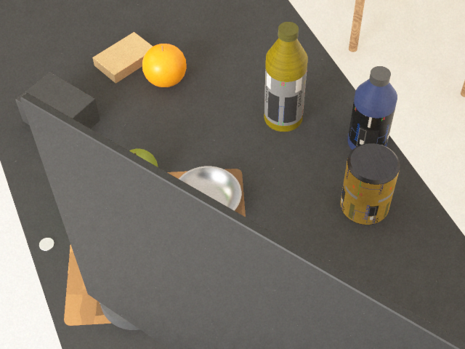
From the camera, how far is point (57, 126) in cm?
65.0

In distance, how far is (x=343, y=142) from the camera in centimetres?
124.2

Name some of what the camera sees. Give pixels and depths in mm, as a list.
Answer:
- can (369, 183): 1060 mm
- coin (46, 244): 1130 mm

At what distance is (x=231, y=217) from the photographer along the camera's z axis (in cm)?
57.7

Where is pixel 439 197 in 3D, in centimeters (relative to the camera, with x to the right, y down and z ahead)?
(56.7, 6.3, 209.5)

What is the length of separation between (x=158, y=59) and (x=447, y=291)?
23.23 inches

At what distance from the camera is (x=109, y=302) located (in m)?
0.906

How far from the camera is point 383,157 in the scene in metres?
1.083

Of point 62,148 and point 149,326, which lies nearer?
point 62,148

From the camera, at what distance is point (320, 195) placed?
1.179 meters

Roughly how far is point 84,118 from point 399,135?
1.231 metres

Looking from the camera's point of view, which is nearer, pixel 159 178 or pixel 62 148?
pixel 159 178

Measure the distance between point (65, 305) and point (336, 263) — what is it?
390 mm

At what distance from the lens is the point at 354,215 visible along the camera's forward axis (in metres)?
1.132

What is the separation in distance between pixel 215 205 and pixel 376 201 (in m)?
0.555

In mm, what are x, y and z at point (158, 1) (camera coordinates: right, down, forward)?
(-141, -330, 1460)

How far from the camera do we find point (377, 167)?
107.2cm

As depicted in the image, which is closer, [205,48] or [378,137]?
[378,137]
